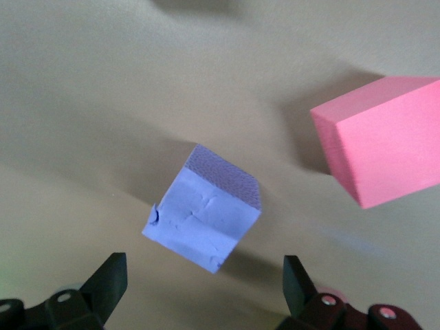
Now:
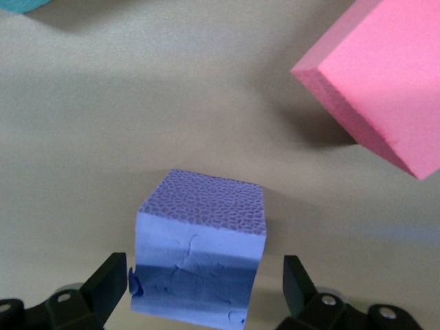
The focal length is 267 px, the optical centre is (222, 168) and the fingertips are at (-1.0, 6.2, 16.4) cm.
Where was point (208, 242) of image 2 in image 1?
[222, 203]
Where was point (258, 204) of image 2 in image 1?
[255, 191]
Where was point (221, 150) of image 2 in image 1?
[238, 144]
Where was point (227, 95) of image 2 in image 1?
[260, 108]
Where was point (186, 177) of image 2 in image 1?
[209, 154]
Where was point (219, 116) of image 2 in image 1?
[248, 120]
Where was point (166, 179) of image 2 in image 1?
[196, 150]
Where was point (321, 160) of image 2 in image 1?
[303, 177]
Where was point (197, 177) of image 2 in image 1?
[216, 156]
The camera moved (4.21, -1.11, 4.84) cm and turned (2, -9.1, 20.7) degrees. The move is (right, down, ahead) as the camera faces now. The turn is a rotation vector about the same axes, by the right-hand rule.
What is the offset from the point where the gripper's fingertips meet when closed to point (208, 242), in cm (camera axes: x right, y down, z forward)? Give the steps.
Match in image 1: (222, 203)
Lens distortion: small
With the camera's turn undone = (222, 203) rotated by (-2, 9.1, -20.7) degrees = (278, 203)
Shift in x = 278 - 208 = 70 px
Pixels from centre = 278 - 222 = 56 px
Depth = (focal length × move right - pixels from centre × move ahead) / shift = (267 × 4.21 - 56 × 4.84) / 70 = (1124.07 - 271.04) / 70 = 853.03 / 70 = 12.2 cm
Right of the camera = (x - centre x) × depth / focal length = (208 - 222) × 12.2 / 267 = -0.6 cm
Down from the camera = (y - centre y) × depth / focal length = (242 - 168) × 12.2 / 267 = 3.4 cm
Offset = (right, down, depth) - fingertips = (-0.6, 3.4, 12.2) - (-1.0, 6.2, 16.4) = (0.4, -2.8, -4.2) cm
Between the fingers? no
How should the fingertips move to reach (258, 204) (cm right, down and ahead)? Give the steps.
Match in image 1: (255, 191)
Lens distortion: small
With the camera's turn undone = (255, 191) rotated by (-2, 9.1, -20.7) degrees = (307, 180)
Shift in x = 307 - 258 = 49 px
Pixels from centre = 307 - 222 = 85 px
Depth = (focal length × move right - pixels from centre × move ahead) / shift = (267 × 4.21 - 85 × 4.84) / 49 = (1124.07 - 411.4) / 49 = 712.67 / 49 = 14.5 cm
Right of the camera = (x - centre x) × depth / focal length = (258 - 222) × 14.5 / 267 = 2.0 cm
Down from the camera = (y - centre y) × depth / focal length = (204 - 168) × 14.5 / 267 = 2.0 cm
Offset = (right, down, depth) - fingertips = (2.0, 2.0, 14.5) - (-1.0, 6.2, 16.4) = (3.0, -4.2, -1.9) cm
Between the fingers? no
